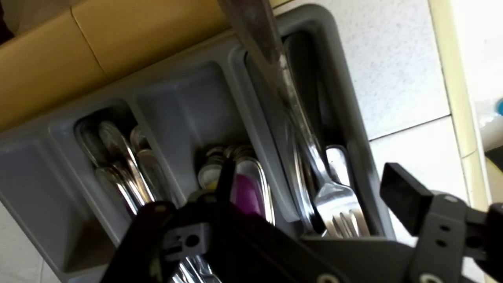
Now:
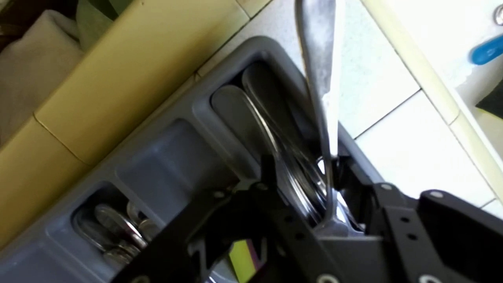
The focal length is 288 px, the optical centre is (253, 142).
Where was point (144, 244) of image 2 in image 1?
[136, 173]
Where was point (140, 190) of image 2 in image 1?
[151, 120]
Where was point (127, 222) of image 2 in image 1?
[127, 146]
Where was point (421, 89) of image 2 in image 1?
[450, 114]
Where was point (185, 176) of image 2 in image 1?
[195, 122]
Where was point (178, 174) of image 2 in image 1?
[189, 118]
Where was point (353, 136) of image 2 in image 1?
[369, 138]
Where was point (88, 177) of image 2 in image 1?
[105, 89]
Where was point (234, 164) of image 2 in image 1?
[251, 125]
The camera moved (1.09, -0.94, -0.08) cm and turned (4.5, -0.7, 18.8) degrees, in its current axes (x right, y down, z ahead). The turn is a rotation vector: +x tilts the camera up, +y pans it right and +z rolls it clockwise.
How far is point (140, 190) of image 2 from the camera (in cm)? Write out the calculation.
Match in image 1: (151, 120)
Lens distortion: small
Without the rotation = (151, 120) rotated by (-4.5, 0.7, -18.8) degrees = (157, 176)
Shift in x = 157 − 140 = 17 px
Pixels from centre = 157 − 253 = -96 px
Depth = (focal length × move right − pixels from centre × move ahead) ÷ shift = (288 × 1.09 − (-96) × (-0.08)) ÷ 17 = (313.92 − 7.68) ÷ 17 = 306.24 ÷ 17 = 18.0 cm
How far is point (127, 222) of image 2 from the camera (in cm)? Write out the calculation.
Match in image 1: (127, 146)
Lens distortion: small
Without the rotation = (127, 146) rotated by (-4.5, 0.7, -18.8) degrees = (142, 208)
Shift in x = 142 − 127 = 15 px
Pixels from centre = 142 − 253 = -111 px
Depth = (focal length × move right − pixels from centre × move ahead) ÷ shift = (288 × 1.09 − (-111) × (-0.08)) ÷ 15 = (313.92 − 8.88) ÷ 15 = 305.04 ÷ 15 = 20.3 cm
